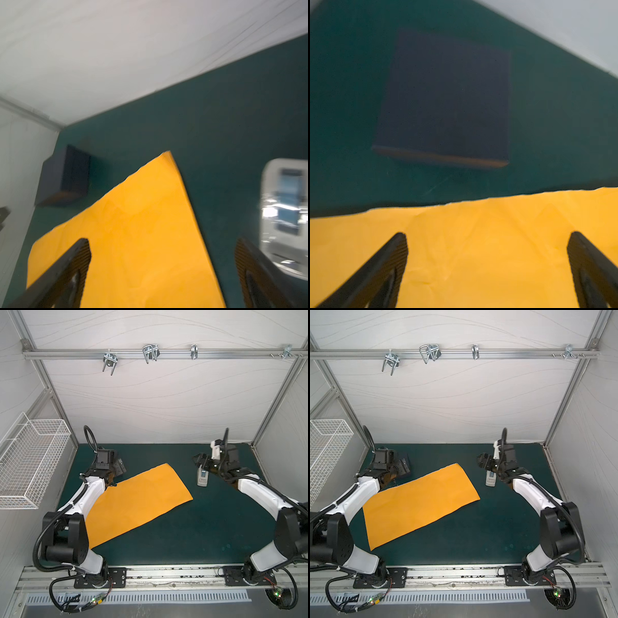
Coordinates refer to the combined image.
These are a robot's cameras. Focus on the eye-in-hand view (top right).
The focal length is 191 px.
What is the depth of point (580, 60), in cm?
37.1
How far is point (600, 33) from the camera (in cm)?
30.9
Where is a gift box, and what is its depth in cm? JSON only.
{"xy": [444, 96], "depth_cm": 20.3}
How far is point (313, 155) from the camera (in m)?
0.225
